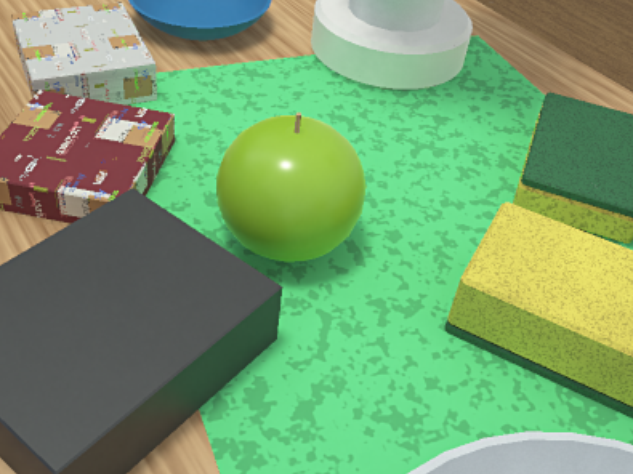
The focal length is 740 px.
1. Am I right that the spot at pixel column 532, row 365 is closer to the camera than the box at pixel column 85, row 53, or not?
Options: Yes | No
Yes
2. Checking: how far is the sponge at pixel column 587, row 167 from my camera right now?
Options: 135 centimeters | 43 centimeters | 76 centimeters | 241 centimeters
43 centimeters
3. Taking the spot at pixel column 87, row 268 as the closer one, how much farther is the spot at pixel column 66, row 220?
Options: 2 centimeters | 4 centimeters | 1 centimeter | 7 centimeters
7 centimeters
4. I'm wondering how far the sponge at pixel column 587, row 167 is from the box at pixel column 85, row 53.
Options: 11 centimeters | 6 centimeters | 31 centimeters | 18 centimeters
31 centimeters
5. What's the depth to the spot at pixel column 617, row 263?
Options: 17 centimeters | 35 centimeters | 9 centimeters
35 centimeters
